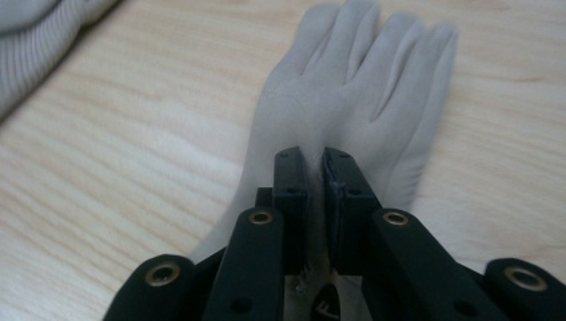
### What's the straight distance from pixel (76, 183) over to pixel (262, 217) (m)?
Approximately 0.104 m

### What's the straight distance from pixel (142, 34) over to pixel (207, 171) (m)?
Approximately 0.110 m

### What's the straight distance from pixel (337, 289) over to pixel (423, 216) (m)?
Approximately 0.060 m

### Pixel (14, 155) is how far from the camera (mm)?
Approximately 136 mm

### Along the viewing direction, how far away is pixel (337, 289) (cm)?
Approximately 8.2 cm

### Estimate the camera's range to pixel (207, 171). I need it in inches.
Approximately 5.2 in

